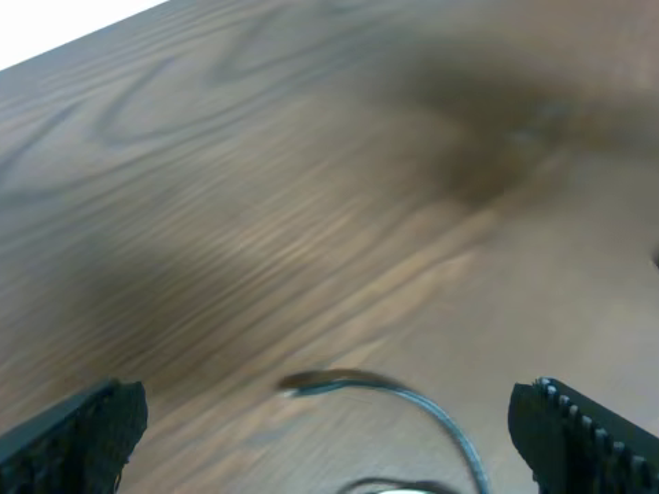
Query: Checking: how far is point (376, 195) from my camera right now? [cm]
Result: About 33.4 centimetres.
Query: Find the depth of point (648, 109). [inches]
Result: It's about 16.3 inches away.
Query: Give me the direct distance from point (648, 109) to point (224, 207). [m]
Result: Around 0.401 metres.
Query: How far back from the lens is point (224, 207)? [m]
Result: About 0.314 metres.
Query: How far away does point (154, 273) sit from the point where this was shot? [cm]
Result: Close to 28.7 centimetres.
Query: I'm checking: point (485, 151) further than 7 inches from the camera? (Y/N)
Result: Y
